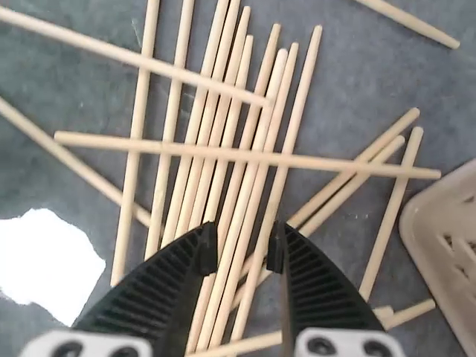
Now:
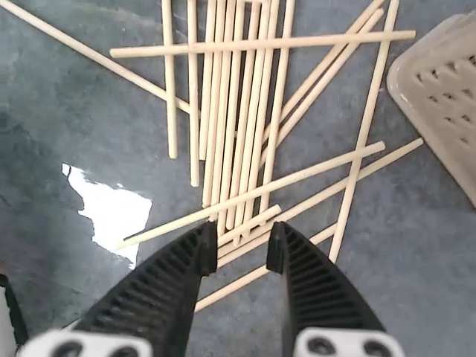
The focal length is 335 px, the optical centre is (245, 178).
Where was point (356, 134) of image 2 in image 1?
[356, 282]
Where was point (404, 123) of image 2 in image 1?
[413, 276]
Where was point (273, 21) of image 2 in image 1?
[273, 131]
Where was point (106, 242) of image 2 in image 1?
out of view
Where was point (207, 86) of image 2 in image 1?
[178, 197]
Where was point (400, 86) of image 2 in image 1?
[416, 236]
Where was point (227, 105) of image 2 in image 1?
[200, 222]
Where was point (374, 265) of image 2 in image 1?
out of view
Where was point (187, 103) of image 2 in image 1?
[149, 212]
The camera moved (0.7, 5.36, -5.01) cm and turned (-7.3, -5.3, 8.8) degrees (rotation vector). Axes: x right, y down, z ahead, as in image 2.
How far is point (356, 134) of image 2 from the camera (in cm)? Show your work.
In image 1: (356, 282)
Lens distortion: small
Without the rotation = (356, 282) rotated by (7.3, 5.3, -8.8) degrees = (400, 219)
Disparity in y = 219 - 134 = 85 px
Pixels from centre = 219 - 178 = 41 px
Depth = (focal length * move down - pixels from centre * move ahead) / disparity = (335 * 5.36 - 41 * (-5.01)) / 85 = (1795.6 - (-205.41)) / 85 = 2001.01 / 85 = 23.5 cm
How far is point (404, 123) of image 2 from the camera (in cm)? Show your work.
In image 1: (413, 276)
Lens distortion: small
Without the rotation = (413, 276) rotated by (7.3, 5.3, -8.8) degrees = (459, 206)
Disparity in y = 206 - 123 = 83 px
Pixels from centre = 206 - 178 = 28 px
Depth = (focal length * move down - pixels from centre * move ahead) / disparity = (335 * 5.36 - 28 * (-5.01)) / 83 = (1795.6 - (-140.28)) / 83 = 1935.88 / 83 = 23.3 cm
